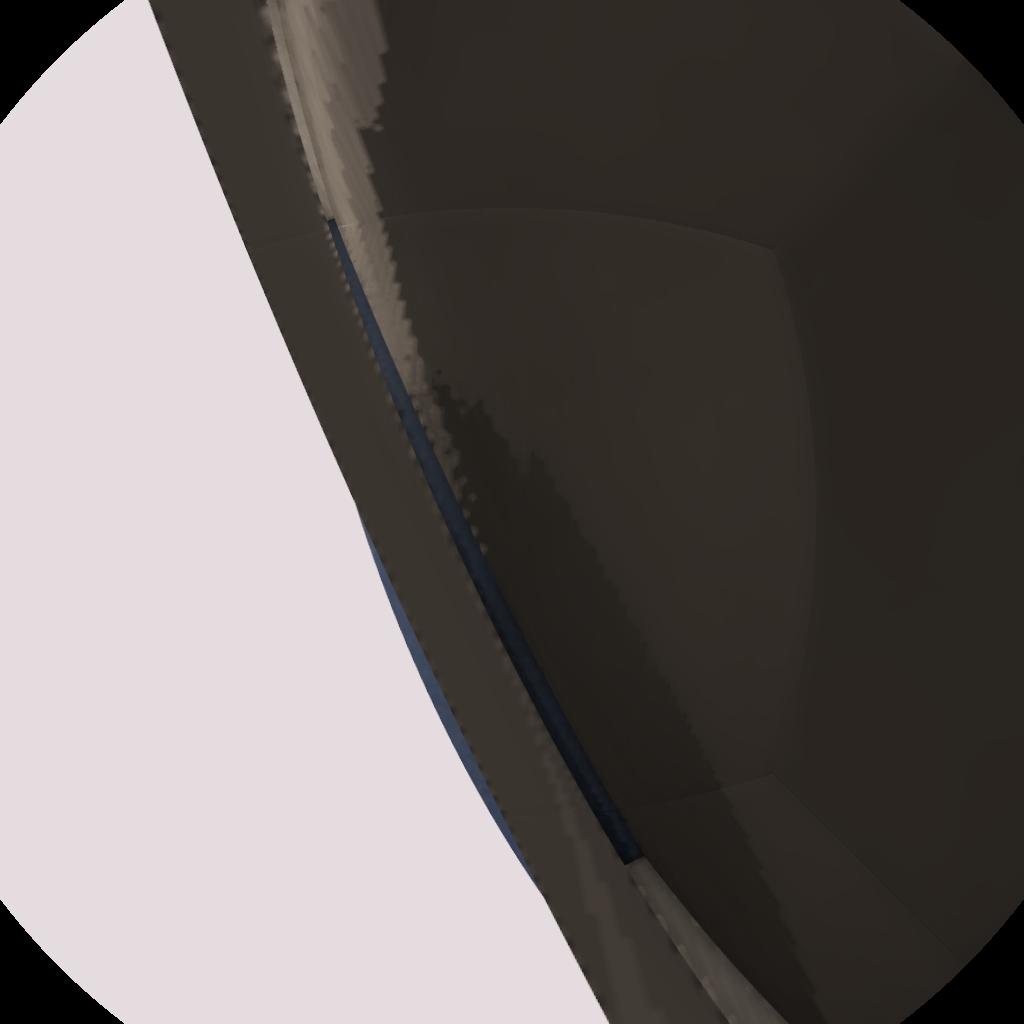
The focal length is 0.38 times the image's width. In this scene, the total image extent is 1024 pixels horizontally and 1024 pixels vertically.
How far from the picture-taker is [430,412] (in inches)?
38.11

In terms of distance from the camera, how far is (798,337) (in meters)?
0.058

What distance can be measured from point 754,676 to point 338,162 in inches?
49.54

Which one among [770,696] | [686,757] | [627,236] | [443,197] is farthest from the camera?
[686,757]

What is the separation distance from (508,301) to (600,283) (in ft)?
0.299

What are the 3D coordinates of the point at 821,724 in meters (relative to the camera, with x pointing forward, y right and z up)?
(0.084, 0.101, -0.070)

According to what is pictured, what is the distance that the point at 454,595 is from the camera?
2.46 inches

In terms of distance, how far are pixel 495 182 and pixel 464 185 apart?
0.044 m

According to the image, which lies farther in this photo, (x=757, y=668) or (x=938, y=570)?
(x=757, y=668)

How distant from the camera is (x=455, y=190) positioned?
171mm

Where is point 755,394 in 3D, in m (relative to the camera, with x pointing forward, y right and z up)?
(0.077, 0.058, 0.028)

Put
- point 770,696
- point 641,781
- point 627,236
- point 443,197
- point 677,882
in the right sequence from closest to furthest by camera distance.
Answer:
1. point 627,236
2. point 770,696
3. point 443,197
4. point 641,781
5. point 677,882

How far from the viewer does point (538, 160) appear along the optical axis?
98mm

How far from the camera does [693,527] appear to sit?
0.415ft

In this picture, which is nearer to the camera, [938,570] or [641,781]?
[938,570]

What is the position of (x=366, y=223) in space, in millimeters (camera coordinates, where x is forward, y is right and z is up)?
(613, -305, 605)

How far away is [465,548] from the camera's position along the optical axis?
1.458 m

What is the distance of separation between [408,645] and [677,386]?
4.536ft

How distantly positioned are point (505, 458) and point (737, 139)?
13.05 inches

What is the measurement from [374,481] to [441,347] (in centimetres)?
45.2

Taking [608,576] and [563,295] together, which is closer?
[563,295]

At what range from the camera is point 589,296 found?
4.77 inches

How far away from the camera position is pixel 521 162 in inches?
4.18
